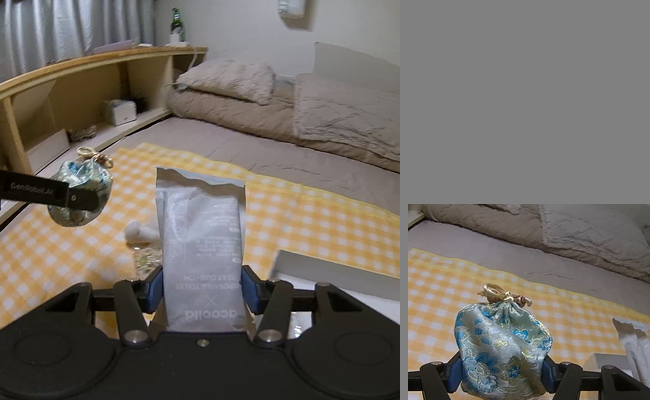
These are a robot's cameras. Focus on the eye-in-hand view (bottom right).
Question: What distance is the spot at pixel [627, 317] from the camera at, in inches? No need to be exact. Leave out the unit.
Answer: 24

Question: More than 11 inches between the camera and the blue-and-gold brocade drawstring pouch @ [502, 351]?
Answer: No

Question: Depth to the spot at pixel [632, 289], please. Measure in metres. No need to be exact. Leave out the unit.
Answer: 0.83

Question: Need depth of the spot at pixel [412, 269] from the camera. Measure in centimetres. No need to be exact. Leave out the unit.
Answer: 44

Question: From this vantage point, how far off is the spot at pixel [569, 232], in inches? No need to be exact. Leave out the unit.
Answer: 32

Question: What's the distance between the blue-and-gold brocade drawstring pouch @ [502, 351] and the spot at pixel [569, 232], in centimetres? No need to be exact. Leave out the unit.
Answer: 80

